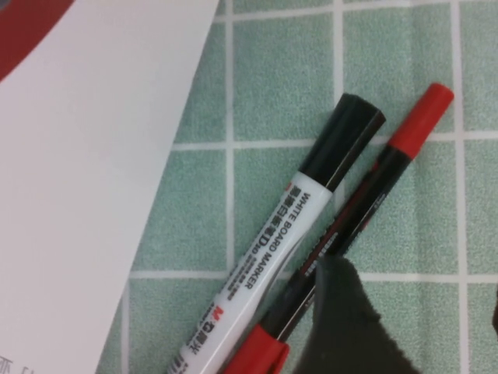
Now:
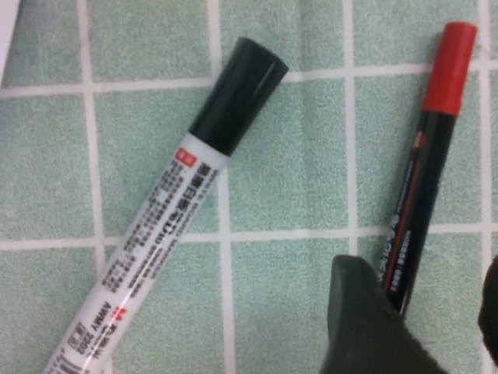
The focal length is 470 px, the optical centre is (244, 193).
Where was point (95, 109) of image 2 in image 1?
[234, 162]
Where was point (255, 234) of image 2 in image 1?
[370, 276]
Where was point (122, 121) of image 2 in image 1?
[256, 173]
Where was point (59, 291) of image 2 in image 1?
[193, 316]
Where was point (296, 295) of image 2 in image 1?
[408, 335]
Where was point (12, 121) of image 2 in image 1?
[166, 170]
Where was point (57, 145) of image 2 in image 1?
[201, 191]
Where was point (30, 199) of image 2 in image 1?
[175, 236]
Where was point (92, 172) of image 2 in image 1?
[228, 215]
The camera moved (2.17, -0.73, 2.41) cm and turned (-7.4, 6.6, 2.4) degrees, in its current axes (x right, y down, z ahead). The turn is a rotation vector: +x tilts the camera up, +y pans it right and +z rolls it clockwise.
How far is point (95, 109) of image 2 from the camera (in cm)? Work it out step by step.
In image 1: (234, 162)
Lens distortion: small
Corrected for the turn = (234, 162) rotated by (7.4, -6.6, -2.4) degrees = (176, 101)
Parallax in x = 176 - 95 = 81 px
Pixels from centre = 176 - 244 = -68 px
Depth = (focal length × move right - pixels from centre × move ahead) / parallax = (470 × 2.17 - (-68) × 2.41) / 81 = (1019.9 - (-163.88)) / 81 = 1183.78 / 81 = 14.6 cm
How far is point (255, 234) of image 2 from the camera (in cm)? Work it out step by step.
In image 1: (370, 276)
Lens distortion: small
Corrected for the turn = (370, 276) rotated by (7.4, -6.6, -2.4) degrees = (314, 209)
Parallax in x = 314 - 255 = 59 px
Pixels from centre = 314 - 244 = 70 px
Depth = (focal length × move right - pixels from centre × move ahead) / parallax = (470 × 2.17 - 70 × 2.41) / 59 = (1019.9 - 168.7) / 59 = 851.2 / 59 = 14.4 cm
